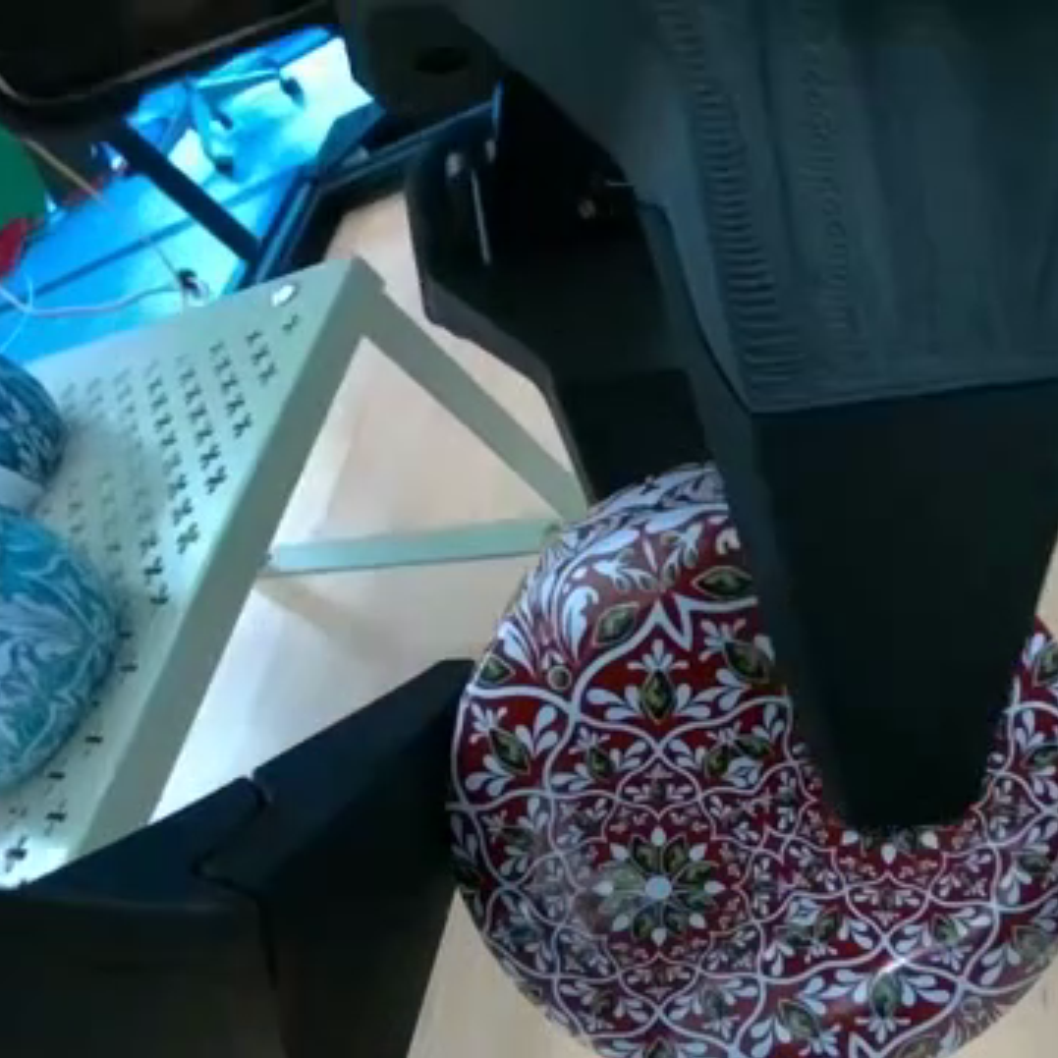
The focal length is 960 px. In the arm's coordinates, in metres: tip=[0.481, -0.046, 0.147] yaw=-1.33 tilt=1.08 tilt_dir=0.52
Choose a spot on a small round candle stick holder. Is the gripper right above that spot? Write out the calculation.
Small round candle stick holder: at (688, 826)
Where the gripper would land: (753, 706)
Offset right in the image ~ -0.002 m
Offset up in the image ~ -0.019 m
Image right, in the arm's axes = (cos(yaw), sin(yaw)) = (cos(-1.33), sin(-1.33)) = (0.238, -0.971)
Image up, in the arm's axes = (-sin(yaw), cos(yaw)) = (0.971, 0.238)
Move = offset right * image right + offset up * image up = -0.002 * (0.238, -0.971) + (-0.019) * (0.971, 0.238) = (-0.019, -0.003) m
New position = tip + move = (0.481, -0.046) + (-0.019, -0.003) = (0.462, -0.049) m
Length of the move = sqrt((-0.019)**2 + (-0.003)**2) = 0.019 m
Lined up (within 0.02 m)? 0.019 < 0.02, so yes
